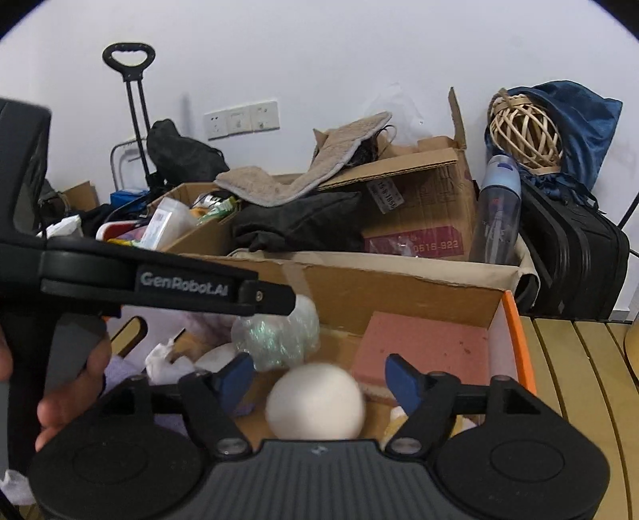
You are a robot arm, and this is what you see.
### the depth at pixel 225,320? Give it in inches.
Pixel 225,320 sits about 9.6in away.

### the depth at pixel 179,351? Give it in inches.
Pixel 179,351 sits about 10.5in away.

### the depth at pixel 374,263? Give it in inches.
Pixel 374,263 sits about 13.4in away.

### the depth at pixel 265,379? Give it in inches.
Pixel 265,379 sits about 9.2in away.

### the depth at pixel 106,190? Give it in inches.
Pixel 106,190 sits about 39.2in away.

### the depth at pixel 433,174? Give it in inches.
Pixel 433,174 sits about 15.2in away.

